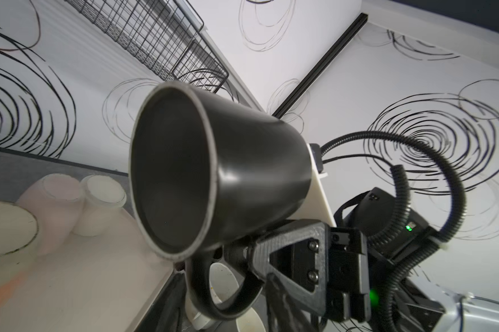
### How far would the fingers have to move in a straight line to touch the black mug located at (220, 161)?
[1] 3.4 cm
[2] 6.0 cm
2

